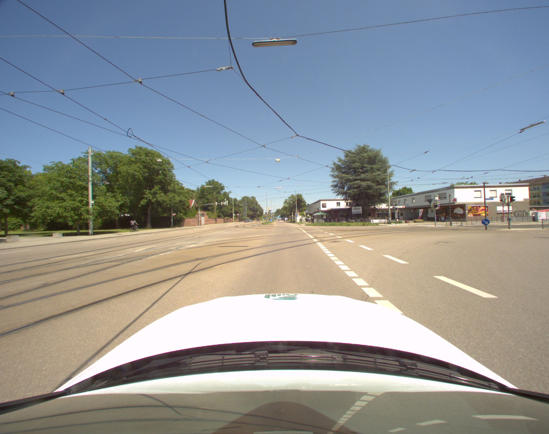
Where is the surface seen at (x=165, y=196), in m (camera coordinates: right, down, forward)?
(-19.82, -3.38, 36.05)

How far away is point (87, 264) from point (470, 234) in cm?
2284

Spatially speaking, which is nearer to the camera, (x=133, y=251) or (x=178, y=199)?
(x=133, y=251)

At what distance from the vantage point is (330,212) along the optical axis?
202 ft

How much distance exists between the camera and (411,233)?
712 inches

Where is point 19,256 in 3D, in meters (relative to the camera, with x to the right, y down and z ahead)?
(-12.08, 1.89, 9.60)

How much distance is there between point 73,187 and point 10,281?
24.9 meters

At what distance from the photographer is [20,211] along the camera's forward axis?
2438 cm

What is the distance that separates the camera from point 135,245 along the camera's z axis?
13.4 meters

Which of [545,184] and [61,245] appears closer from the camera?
[61,245]

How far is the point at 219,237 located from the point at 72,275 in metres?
12.0

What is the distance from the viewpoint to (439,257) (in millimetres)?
7447

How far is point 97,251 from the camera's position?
11071mm

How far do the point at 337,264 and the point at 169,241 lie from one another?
44.6ft

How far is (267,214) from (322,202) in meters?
19.4

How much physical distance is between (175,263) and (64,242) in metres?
16.7

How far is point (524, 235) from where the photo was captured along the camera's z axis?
46.4 feet

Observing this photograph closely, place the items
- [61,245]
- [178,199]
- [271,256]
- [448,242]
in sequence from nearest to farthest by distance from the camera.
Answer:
[271,256] < [448,242] < [61,245] < [178,199]

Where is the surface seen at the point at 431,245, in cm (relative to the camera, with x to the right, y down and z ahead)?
(795, 150, 1066)

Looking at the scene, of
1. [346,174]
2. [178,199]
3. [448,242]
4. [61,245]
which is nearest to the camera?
[448,242]

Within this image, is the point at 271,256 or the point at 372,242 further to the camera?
the point at 372,242

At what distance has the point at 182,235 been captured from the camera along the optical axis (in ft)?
71.2

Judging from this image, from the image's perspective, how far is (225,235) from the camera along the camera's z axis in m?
20.4
